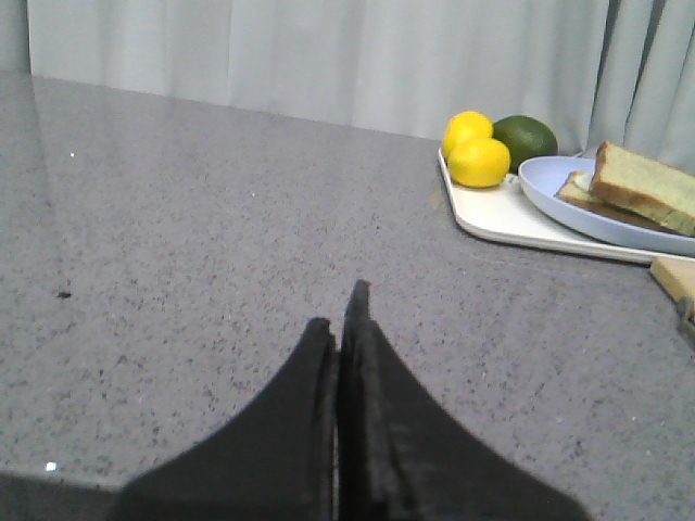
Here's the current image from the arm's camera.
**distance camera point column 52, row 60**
767 mm

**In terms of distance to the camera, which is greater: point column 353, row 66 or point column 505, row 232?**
point column 353, row 66

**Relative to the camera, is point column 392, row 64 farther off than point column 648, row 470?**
yes

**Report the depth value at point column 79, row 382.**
260 mm

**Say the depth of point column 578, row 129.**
767 mm

